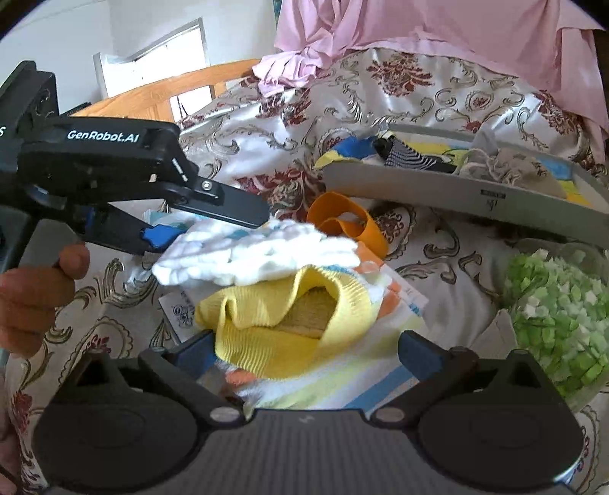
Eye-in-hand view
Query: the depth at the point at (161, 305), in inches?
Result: 7.6
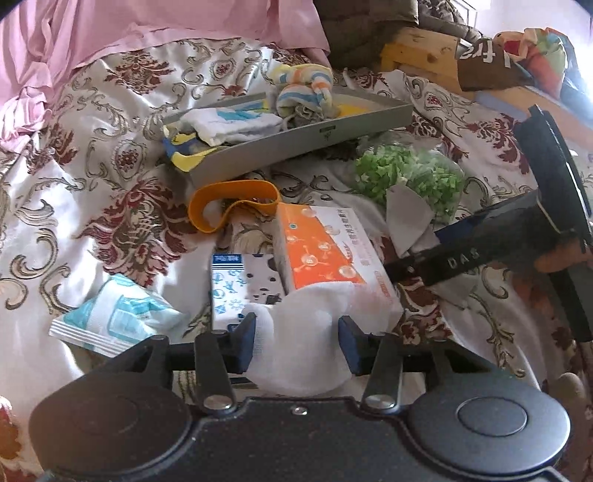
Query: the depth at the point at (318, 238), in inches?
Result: 9.0
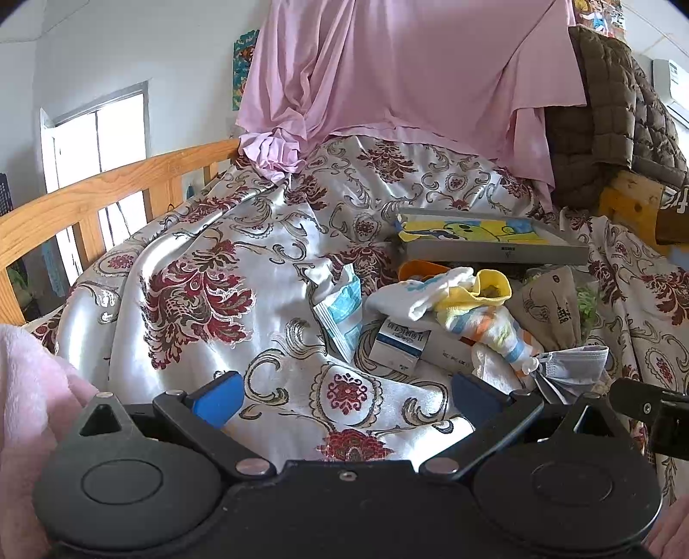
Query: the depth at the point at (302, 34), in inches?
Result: 37.7
